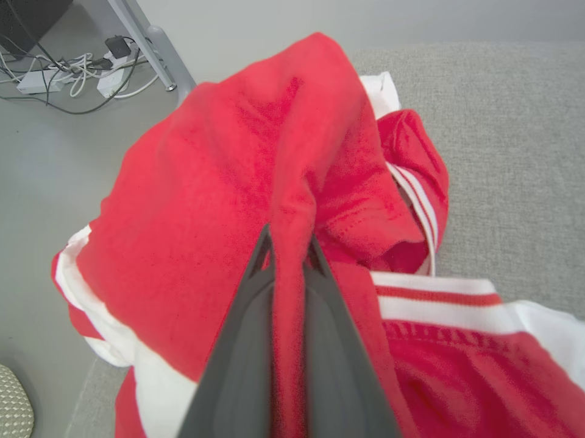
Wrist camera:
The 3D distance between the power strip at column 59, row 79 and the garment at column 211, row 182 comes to 122.1 centimetres.
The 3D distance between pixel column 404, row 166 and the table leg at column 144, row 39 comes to 76.8 centimetres.
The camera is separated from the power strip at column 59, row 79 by 97.3 centimetres.
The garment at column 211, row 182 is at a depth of 12.9 centimetres.
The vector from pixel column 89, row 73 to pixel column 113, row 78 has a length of 10.6 centimetres.
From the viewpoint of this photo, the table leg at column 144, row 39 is 66.8 centimetres away.
